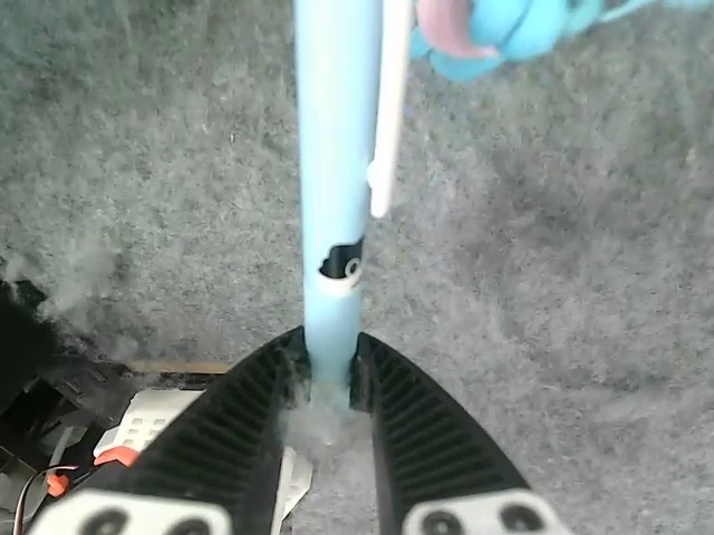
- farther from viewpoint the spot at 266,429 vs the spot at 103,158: The spot at 103,158.
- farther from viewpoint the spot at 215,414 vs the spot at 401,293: The spot at 401,293.
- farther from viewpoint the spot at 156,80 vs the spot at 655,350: The spot at 655,350.
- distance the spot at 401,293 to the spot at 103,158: 0.13 metres.
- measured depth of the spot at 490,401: 0.25 metres.
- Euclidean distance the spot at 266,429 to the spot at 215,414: 0.01 metres.
